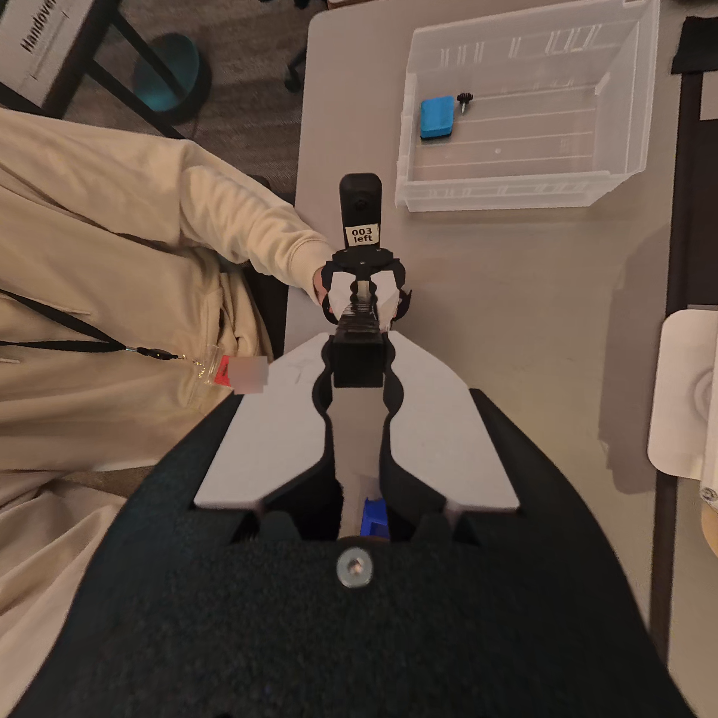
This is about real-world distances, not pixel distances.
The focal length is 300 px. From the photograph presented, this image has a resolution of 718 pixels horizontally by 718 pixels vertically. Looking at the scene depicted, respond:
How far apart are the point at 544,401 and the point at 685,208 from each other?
0.326 meters

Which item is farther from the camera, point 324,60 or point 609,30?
point 324,60

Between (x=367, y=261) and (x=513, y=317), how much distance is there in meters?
0.262

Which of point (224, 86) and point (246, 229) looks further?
point (224, 86)

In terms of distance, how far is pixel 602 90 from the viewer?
1.435 ft

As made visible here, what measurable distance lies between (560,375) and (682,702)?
1.583 ft

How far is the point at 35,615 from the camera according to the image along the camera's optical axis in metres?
0.276

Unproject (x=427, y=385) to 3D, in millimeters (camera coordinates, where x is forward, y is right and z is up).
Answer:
(95, 22, -8)

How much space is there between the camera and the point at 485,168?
481 millimetres

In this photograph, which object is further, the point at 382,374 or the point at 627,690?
the point at 382,374

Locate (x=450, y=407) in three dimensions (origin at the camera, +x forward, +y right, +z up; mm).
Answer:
(87, 26, -14)

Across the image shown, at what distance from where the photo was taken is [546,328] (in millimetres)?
455

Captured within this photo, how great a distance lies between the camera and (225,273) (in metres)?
0.608

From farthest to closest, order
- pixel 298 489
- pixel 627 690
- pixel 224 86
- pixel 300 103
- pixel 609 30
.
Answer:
pixel 224 86 > pixel 300 103 > pixel 609 30 > pixel 298 489 > pixel 627 690

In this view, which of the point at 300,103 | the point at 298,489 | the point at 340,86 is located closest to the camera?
the point at 298,489

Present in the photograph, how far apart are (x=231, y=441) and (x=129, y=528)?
2.4 cm

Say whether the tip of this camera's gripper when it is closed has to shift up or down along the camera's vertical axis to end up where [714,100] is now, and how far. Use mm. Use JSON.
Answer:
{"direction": "up", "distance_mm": 345}

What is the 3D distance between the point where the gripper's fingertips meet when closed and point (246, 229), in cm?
40.9

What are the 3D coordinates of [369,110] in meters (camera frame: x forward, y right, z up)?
(0.530, 0.019, 0.437)

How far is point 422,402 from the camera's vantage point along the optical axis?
8.8 centimetres

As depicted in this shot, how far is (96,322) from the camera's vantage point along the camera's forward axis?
1.416 feet

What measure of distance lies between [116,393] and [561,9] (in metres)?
0.766

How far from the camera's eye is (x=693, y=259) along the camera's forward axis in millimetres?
414

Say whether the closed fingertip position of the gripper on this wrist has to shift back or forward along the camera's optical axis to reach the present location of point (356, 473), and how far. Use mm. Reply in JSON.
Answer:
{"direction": "forward", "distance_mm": 372}

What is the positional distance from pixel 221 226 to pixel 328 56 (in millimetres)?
390

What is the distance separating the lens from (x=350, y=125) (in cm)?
53.8

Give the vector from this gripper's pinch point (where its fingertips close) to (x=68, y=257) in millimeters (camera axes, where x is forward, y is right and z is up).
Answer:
(259, -387, 126)
